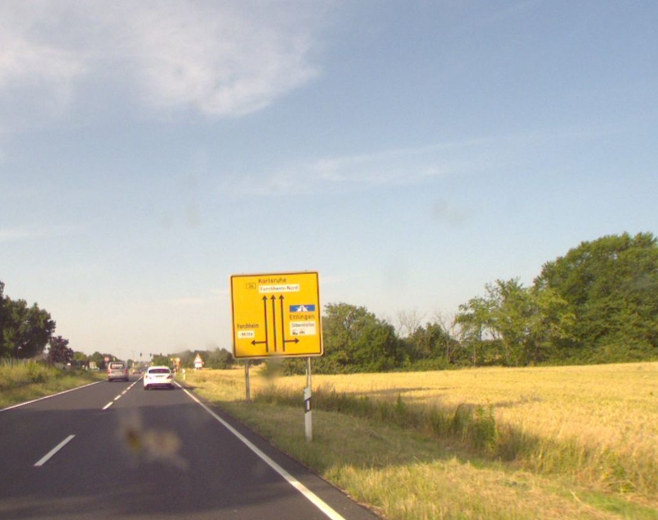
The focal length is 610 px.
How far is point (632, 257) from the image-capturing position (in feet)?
282

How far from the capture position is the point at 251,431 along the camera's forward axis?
13.2 metres

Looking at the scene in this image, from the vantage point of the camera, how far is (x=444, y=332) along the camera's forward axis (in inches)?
2865

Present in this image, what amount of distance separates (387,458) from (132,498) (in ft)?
15.1

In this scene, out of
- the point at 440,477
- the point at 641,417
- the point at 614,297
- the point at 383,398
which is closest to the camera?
the point at 440,477

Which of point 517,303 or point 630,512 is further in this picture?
point 517,303

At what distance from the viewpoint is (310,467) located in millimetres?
8883

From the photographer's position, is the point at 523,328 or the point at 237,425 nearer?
the point at 237,425

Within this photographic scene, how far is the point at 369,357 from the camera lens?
6665 cm

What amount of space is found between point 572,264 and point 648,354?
17072mm

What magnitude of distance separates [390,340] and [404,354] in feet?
9.58

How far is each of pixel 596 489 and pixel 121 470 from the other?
664 centimetres

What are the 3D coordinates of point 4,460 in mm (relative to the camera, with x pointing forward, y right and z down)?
(8614, -5164, 3107)

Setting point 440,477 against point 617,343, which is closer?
point 440,477

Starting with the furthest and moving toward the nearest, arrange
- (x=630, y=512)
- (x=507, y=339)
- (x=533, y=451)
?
(x=507, y=339), (x=533, y=451), (x=630, y=512)

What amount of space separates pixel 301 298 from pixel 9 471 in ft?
57.2

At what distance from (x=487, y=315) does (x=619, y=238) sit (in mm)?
22611

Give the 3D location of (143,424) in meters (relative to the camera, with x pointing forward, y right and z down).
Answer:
(14.33, -4.54, 3.97)

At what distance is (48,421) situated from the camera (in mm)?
14902

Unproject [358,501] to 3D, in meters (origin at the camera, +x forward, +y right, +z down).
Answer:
(6.73, 0.30, 2.59)

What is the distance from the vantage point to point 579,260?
297 ft

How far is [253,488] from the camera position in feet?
23.3

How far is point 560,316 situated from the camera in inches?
2921
